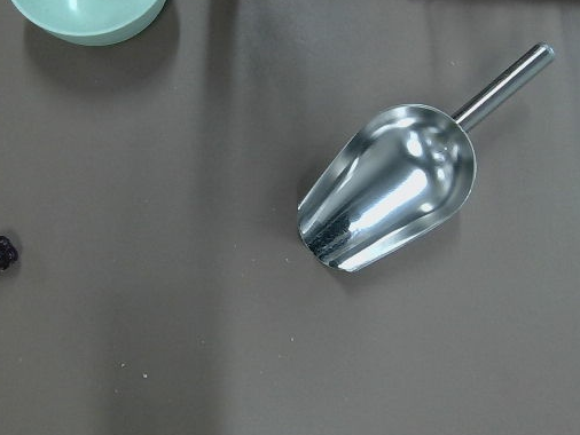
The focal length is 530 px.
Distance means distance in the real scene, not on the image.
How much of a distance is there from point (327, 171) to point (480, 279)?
0.505ft

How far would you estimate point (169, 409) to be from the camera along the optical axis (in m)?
0.41

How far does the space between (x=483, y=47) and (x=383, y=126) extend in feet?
0.44

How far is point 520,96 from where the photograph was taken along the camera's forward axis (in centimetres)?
46.2

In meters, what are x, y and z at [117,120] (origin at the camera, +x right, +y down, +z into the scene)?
(-0.147, -0.083, 0.447)

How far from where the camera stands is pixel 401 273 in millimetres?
434

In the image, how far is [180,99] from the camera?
45.2 cm

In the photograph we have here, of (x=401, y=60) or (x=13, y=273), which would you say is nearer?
(x=13, y=273)

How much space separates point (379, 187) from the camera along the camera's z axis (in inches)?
16.52

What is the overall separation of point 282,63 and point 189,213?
15.4 cm

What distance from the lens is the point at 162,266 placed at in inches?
16.89

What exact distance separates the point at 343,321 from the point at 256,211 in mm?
113

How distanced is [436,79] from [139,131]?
260mm

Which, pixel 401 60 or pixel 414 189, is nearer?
pixel 414 189

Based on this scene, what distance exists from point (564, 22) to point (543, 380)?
311mm

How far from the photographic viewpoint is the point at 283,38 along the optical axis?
0.46m

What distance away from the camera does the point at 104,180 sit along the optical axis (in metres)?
0.44

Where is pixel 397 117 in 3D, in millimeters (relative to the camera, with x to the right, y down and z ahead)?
(84, -79, 417)

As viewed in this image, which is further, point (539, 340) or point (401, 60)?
point (401, 60)

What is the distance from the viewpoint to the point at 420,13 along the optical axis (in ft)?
1.55

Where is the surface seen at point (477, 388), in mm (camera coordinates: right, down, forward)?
(147, 134, 422)
